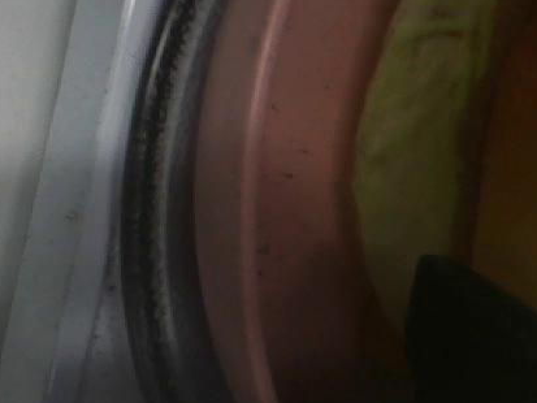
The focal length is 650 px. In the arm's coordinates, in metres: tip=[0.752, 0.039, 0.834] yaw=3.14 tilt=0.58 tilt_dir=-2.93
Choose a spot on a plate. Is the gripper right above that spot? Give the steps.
Plate: at (302, 176)
Spot straight below the gripper: (199, 305)
Gap right in the picture ≈ 0.042 m
Gap up in the picture ≈ 0.012 m
Picture right, in the arm's axes = (cos(yaw), sin(yaw)) = (cos(3.14), sin(3.14)) = (-1.000, 0.002)
Picture up, in the arm's axes = (-sin(yaw), cos(yaw)) = (-0.002, -1.000)
Move = gap right × picture right + gap up × picture up = 0.042 × (-1.000, 0.002) + 0.012 × (-0.002, -1.000) = (-0.042, -0.012) m
Target = tip + move = (0.752, 0.039) + (-0.042, -0.012) = (0.710, 0.027) m
Distance to move = √((-0.042)² + (-0.012)²) = 0.044 m
Lined up (within 0.02 m)? 0.044 ≥ 0.02, so no
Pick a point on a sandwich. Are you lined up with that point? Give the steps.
Sandwich: at (433, 148)
Spot straight below the gripper: (199, 305)
Gap right in the picture ≈ 0.068 m
Gap up in the picture ≈ 0.019 m
Picture right, in the arm's axes = (cos(yaw), sin(yaw)) = (cos(3.14), sin(3.14)) = (-1.000, 0.002)
Picture up, in the arm's axes = (-sin(yaw), cos(yaw)) = (-0.002, -1.000)
Move = gap right × picture right + gap up × picture up = 0.068 × (-1.000, 0.002) + 0.019 × (-0.002, -1.000) = (-0.068, -0.019) m
Target = tip + move = (0.752, 0.039) + (-0.068, -0.019) = (0.684, 0.020) m
Distance to move = √((-0.068)² + (-0.019)²) = 0.071 m
Lined up (within 0.02 m)? 0.071 ≥ 0.02, so no
